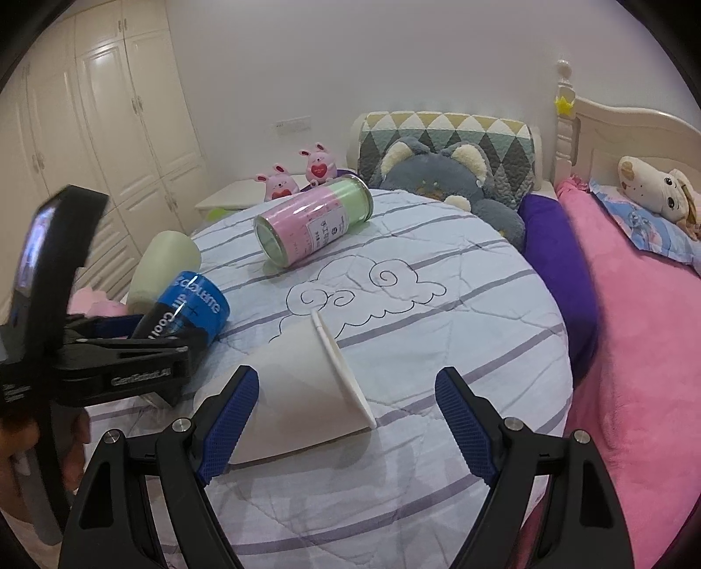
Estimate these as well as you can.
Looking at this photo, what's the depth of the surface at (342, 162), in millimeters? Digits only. 1209
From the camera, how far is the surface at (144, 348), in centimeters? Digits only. 12.1
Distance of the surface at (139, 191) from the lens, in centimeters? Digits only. 129.3
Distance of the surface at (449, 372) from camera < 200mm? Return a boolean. True
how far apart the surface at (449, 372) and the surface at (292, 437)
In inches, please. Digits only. 3.1
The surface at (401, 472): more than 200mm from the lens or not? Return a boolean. False
